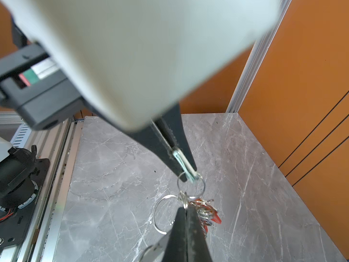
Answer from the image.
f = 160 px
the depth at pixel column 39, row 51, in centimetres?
approx. 7.3 cm

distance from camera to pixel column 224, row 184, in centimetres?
approx. 53.1 cm

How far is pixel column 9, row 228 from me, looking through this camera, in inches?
approx. 14.9 in

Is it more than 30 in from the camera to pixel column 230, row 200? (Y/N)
N

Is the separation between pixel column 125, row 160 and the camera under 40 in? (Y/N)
Y

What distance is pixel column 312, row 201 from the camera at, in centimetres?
approx. 50.2 cm

